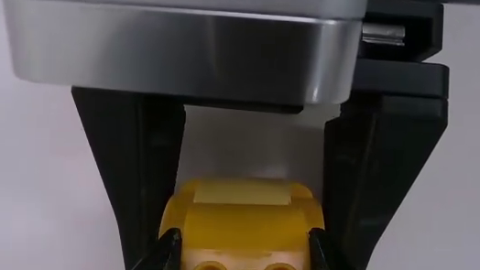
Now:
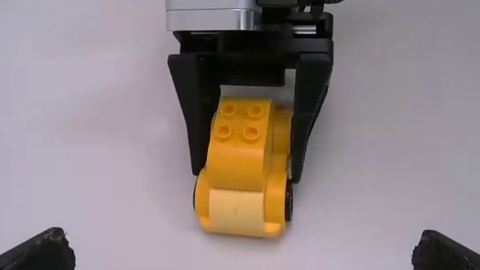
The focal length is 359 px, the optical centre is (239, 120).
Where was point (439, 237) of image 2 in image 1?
on the gripper
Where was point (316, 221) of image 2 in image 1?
out of view
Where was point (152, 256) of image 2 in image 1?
out of view
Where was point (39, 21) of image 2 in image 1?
out of view
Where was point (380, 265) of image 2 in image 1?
out of view
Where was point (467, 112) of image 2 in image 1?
out of view
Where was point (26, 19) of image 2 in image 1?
out of view
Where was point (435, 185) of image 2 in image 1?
out of view
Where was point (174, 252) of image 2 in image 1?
out of view
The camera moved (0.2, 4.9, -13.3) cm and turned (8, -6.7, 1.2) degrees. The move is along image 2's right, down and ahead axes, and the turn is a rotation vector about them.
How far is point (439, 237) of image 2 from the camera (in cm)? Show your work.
Same point in image 1: it moves with the camera, so can't triangulate
Depth ≈ 8.5 cm
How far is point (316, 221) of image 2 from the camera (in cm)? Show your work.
Same point in image 1: out of view, so can't triangulate
Depth ≈ 22.9 cm
